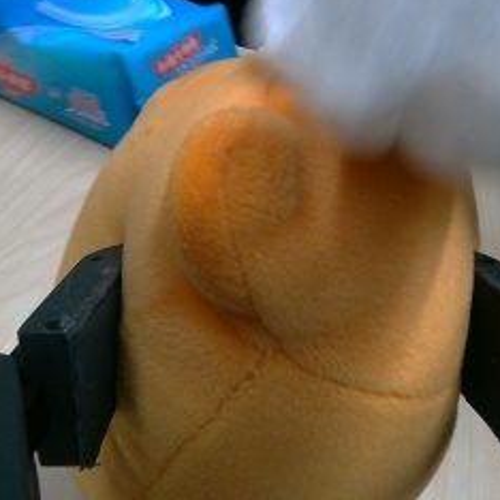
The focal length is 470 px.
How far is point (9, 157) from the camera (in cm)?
27.2
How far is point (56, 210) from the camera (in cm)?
24.4
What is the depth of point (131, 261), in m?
0.081
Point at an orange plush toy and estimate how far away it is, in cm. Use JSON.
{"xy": [298, 246], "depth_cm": 6.7}
